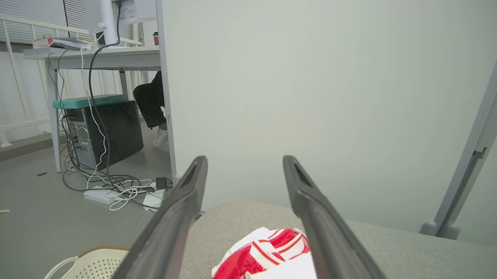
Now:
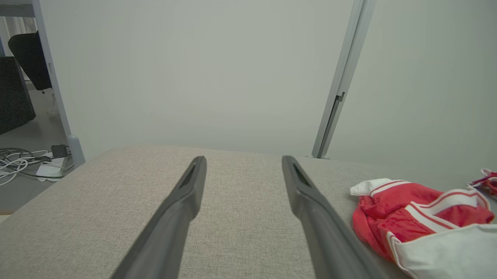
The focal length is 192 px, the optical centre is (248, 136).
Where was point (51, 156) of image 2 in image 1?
[155, 187]
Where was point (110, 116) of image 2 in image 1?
[210, 162]
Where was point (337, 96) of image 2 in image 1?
[475, 151]
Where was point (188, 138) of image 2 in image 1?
[281, 189]
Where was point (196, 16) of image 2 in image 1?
[301, 70]
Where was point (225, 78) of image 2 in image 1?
[328, 129]
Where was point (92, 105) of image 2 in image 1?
[197, 151]
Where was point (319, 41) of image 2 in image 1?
[450, 86]
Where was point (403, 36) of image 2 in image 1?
out of view
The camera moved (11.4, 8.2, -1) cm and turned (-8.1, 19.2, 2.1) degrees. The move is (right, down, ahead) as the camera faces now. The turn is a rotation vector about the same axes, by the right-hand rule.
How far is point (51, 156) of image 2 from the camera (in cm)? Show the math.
In image 1: (155, 187)
Lens distortion: too large to triangulate
Depth: about 93.9 cm
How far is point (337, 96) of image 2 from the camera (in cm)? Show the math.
In image 1: (475, 151)
Lens distortion: too large to triangulate
Depth: about 68.7 cm
